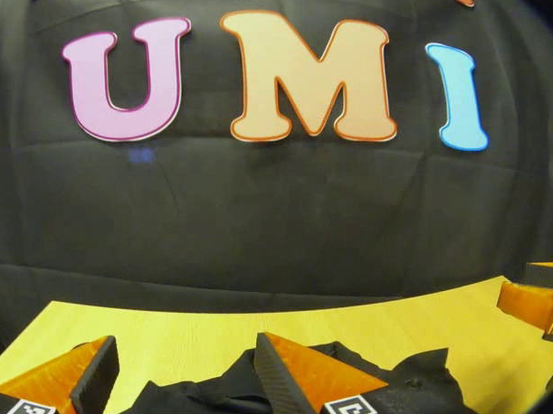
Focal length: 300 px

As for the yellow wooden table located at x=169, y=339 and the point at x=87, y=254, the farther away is the point at x=87, y=254.
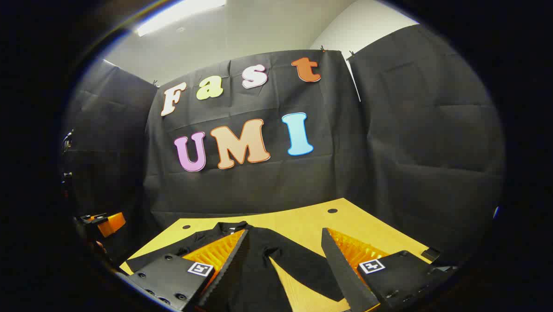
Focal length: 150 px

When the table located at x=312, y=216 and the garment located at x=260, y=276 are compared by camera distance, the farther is the table.
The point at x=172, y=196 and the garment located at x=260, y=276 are 108.9 centimetres apart.
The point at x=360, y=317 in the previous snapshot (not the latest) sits 47.9 centimetres from the camera.
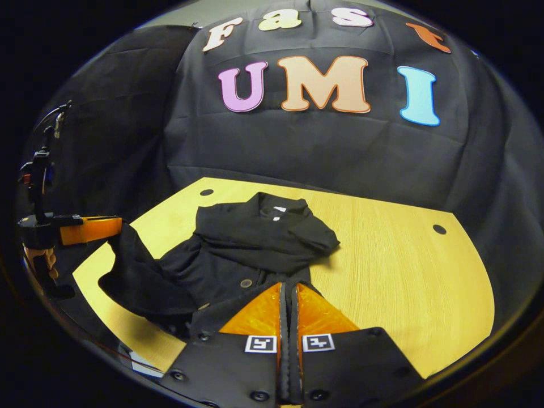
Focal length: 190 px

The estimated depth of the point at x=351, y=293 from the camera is 27.5 centimetres.
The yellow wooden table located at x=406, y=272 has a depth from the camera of 29.4 centimetres.
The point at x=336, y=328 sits 7.0 centimetres from the camera.
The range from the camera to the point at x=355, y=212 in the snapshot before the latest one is 67.2 centimetres.
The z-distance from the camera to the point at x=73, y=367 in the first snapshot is 7.8 centimetres.
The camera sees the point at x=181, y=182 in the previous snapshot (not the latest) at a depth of 103.5 centimetres.
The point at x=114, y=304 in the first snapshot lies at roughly 55.4 centimetres from the camera.
